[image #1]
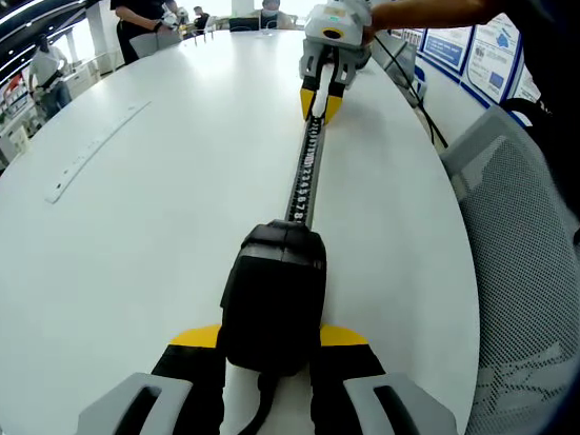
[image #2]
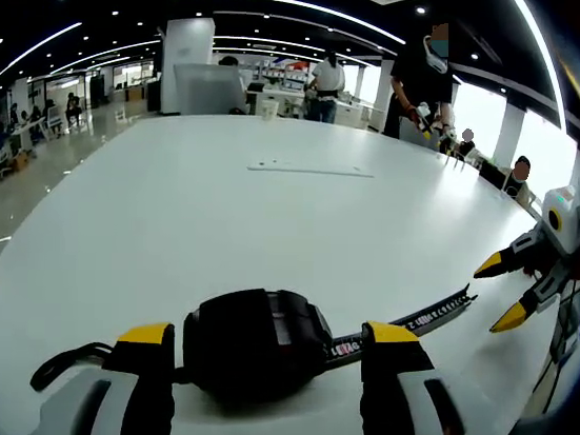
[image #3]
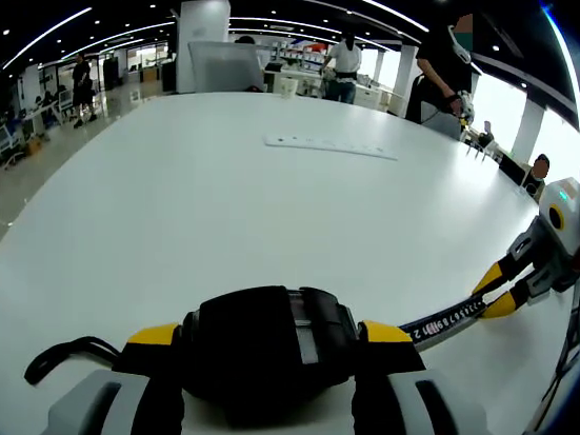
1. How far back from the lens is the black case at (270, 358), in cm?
6
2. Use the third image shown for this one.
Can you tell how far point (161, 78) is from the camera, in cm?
384
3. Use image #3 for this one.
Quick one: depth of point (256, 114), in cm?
57
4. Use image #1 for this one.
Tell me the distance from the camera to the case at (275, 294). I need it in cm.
9
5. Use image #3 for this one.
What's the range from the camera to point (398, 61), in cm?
453
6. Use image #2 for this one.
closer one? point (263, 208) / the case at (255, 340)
case at (255, 340)
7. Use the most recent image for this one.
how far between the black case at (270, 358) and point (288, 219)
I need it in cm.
19
